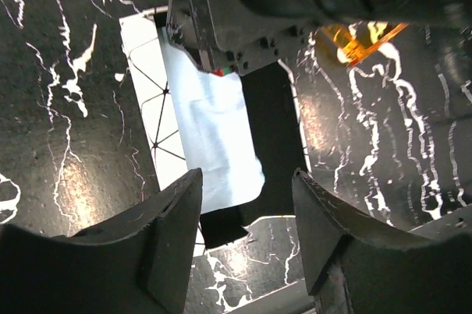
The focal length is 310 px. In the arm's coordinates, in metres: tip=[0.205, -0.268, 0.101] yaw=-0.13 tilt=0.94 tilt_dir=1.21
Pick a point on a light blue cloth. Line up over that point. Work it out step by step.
Light blue cloth: pixel (208, 100)
Spot straight below the gripper: (216, 168)
Error right in the picture ~ -0.006 m
Error up in the picture ~ 0.050 m
Picture right, in the arm's axes = (cos(yaw), sin(yaw)) = (cos(-0.13), sin(-0.13)) = (0.992, -0.130)
Picture up, in the arm's axes = (-sin(yaw), cos(yaw)) = (0.130, 0.992)
Move = error right * picture right + error up * picture up = -0.006 * (0.992, -0.130) + 0.050 * (0.130, 0.992) = (0.001, 0.050) m
New position = tip + move = (0.205, -0.268) + (0.001, 0.050) = (0.206, -0.218) m
Distance to move = sqrt(0.001**2 + 0.050**2) = 0.050 m
Lined up before moving (within 0.02 m)? 0.050 >= 0.02, so no
